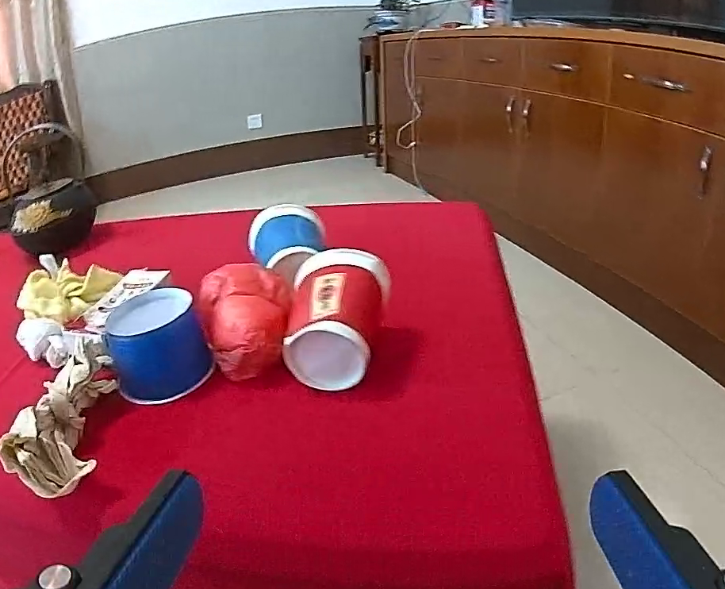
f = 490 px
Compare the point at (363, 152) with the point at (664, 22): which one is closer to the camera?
The point at (664, 22)

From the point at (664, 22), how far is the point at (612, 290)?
0.85 m

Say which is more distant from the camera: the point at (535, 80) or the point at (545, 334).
The point at (535, 80)

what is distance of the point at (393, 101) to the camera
2.30 m

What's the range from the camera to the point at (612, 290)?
1.25 m

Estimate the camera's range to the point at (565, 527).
0.21 m

